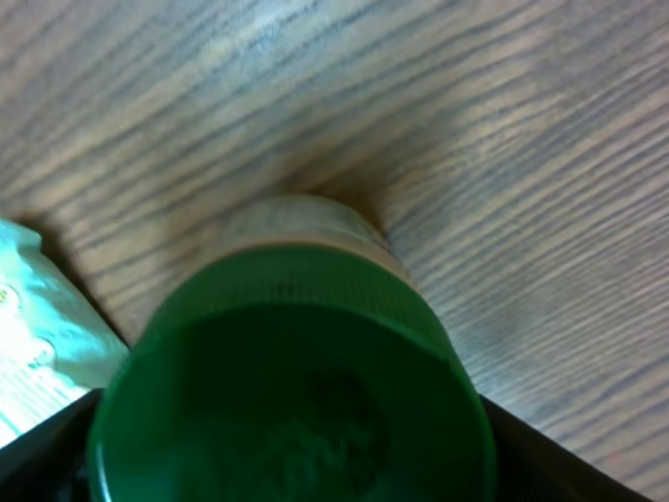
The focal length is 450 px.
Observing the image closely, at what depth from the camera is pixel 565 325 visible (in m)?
0.162

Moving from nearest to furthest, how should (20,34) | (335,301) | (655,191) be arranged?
(335,301)
(20,34)
(655,191)

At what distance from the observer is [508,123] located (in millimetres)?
142

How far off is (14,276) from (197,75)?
0.078 metres

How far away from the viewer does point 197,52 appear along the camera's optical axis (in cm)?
13.0

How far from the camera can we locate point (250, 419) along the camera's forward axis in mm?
66

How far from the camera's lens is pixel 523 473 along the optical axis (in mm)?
71

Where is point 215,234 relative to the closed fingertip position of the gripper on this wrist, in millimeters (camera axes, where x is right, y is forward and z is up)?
(-30, 51, 40)

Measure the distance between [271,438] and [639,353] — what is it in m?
0.152

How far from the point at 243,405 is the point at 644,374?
0.530 ft

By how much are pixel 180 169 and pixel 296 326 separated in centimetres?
9.5

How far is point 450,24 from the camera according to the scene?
0.133 metres

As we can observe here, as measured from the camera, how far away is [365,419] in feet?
0.221

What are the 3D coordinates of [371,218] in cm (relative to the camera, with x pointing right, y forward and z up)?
(1.1, 14.7, 1.1)

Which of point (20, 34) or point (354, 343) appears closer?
point (354, 343)

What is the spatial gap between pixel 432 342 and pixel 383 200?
87 mm

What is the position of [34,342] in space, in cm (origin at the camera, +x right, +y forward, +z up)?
(-8.6, 12.1, -2.6)

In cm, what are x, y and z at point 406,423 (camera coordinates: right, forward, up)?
(1.0, 6.8, -2.5)

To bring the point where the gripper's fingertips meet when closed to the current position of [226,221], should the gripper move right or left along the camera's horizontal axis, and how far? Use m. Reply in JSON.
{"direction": "left", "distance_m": 0.026}

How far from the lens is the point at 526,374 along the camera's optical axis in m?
0.167

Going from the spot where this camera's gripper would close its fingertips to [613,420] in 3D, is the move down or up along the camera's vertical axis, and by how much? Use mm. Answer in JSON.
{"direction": "down", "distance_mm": 27}

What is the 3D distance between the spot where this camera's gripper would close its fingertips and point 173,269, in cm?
7.5

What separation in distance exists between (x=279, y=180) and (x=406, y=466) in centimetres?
9.4

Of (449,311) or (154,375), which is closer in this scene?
(154,375)

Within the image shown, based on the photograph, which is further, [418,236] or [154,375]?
[418,236]

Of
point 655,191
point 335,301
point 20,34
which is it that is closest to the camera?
point 335,301

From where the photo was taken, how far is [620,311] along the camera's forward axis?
0.162m
